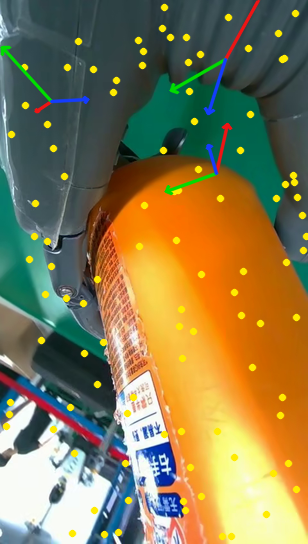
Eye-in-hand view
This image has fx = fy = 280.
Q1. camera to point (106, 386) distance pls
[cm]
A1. 75.4 cm or so.

